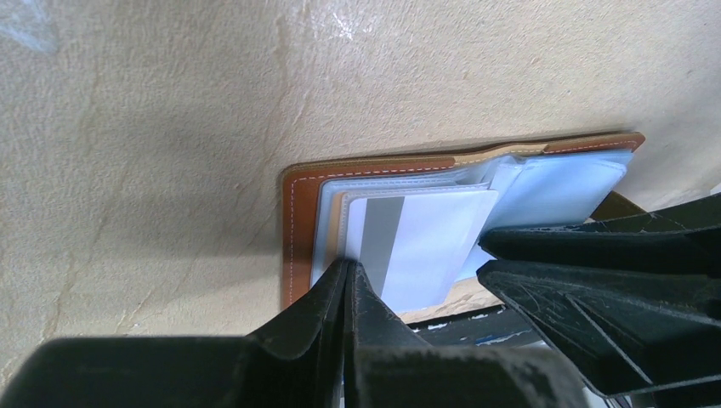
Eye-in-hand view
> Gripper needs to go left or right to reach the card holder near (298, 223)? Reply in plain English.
To center on the card holder near (298, 223), the arm must translate left.
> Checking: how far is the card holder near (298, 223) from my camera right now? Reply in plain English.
From the lens, the card holder near (298, 223) is about 126 mm away.
